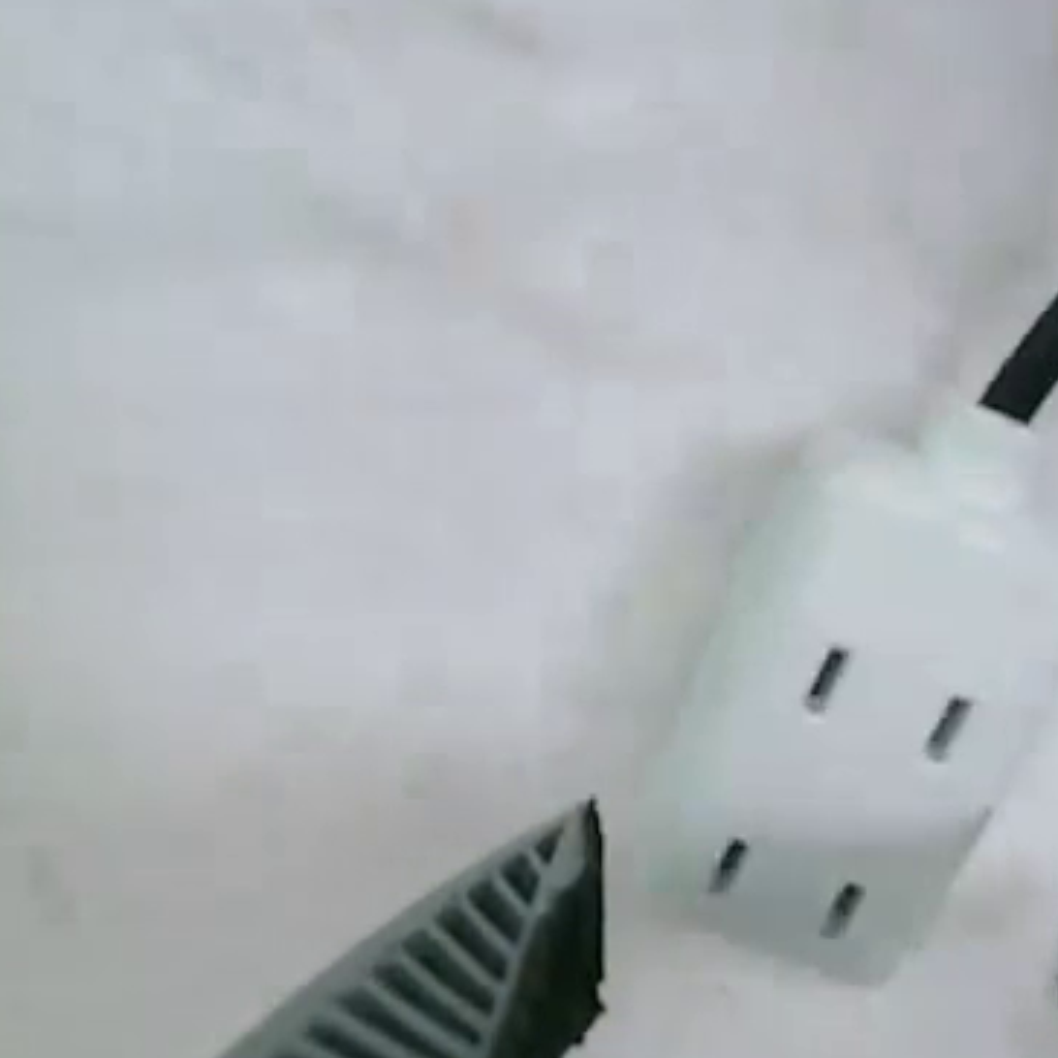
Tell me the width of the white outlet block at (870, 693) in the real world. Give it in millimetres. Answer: 30 millimetres
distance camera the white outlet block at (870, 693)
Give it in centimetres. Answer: 12.0 centimetres
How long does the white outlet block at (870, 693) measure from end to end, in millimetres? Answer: 57 millimetres
